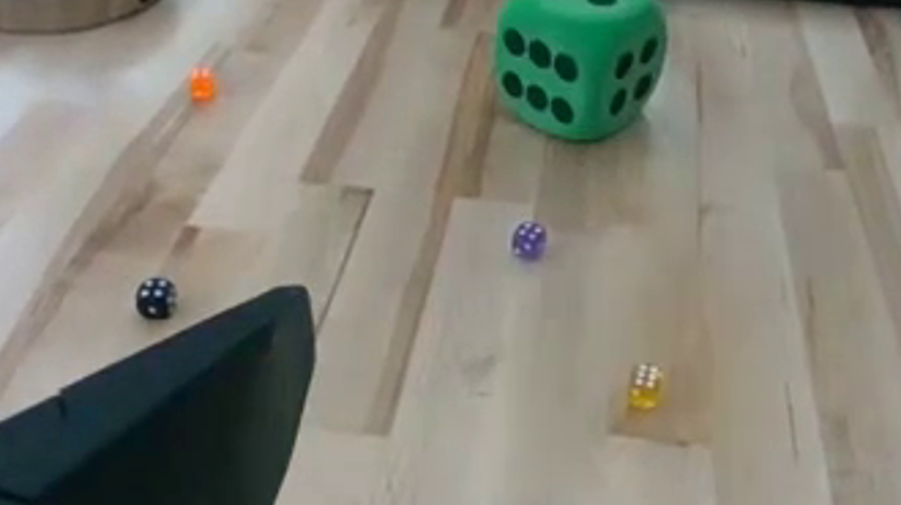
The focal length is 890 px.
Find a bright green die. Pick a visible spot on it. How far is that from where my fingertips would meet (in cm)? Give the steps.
Where the fingertips would meet: at (630, 317), depth ~ 11.0 cm
Bright green die: at (580, 50), depth ~ 48.4 cm
Ahead = object depth - fingertip depth = 48.4 - 11.0 = 37.4 cm
Right of the fingertips ~ 0.7 cm
Down from the fingertips ~ -8.1 cm
Straight-line distance = sqrt(ahead**2 + right**2 + down**2) = sqrt(37.4**2 + 0.7**2 + (-8.1)**2) = 38.3 cm
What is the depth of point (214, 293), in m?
0.413
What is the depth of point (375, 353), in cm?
39.1
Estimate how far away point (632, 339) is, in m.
0.406
